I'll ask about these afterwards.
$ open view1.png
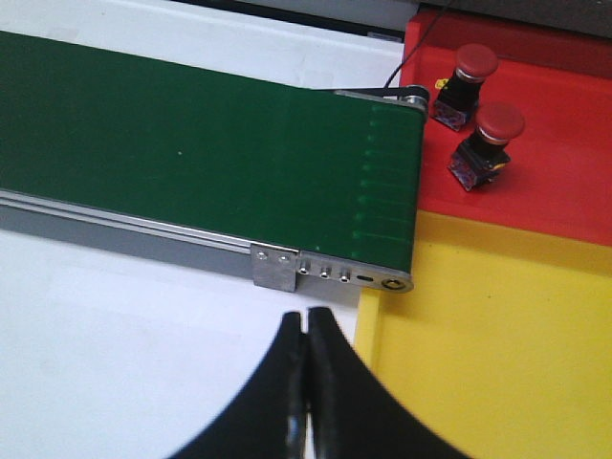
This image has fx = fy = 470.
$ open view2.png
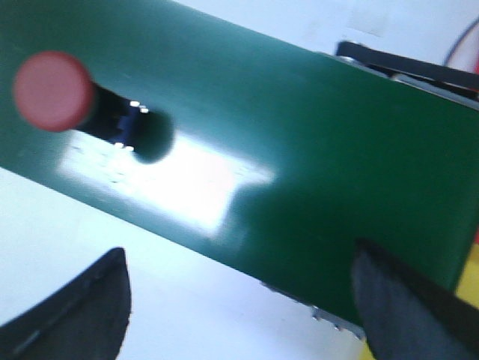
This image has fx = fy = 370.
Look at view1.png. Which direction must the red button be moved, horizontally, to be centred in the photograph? left
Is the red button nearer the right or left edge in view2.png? left
